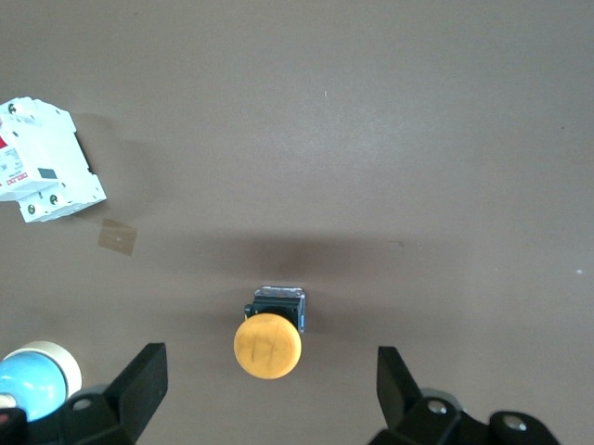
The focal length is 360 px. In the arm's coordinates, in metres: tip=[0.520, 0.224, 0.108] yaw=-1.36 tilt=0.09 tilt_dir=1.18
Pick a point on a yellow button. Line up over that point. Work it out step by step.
Yellow button: at (266, 345)
Where the gripper would land: (285, 323)
Gap right in the picture ≈ -0.010 m
Gap up in the picture ≈ -0.012 m
Picture right, in the arm's axes = (cos(yaw), sin(yaw)) = (cos(-1.36), sin(-1.36)) = (0.209, -0.978)
Picture up, in the arm's axes = (-sin(yaw), cos(yaw)) = (0.978, 0.209)
Move = gap right * picture right + gap up * picture up = -0.010 * (0.209, -0.978) + (-0.012) * (0.978, 0.209) = (-0.014, 0.007) m
New position = tip + move = (0.520, 0.224) + (-0.014, 0.007) = (0.506, 0.231) m
Distance to move = sqrt((-0.014)^2 + 0.007^2) = 0.016 m
Lined up before the move (within 0.02 m)? 0.016 < 0.02, so yes
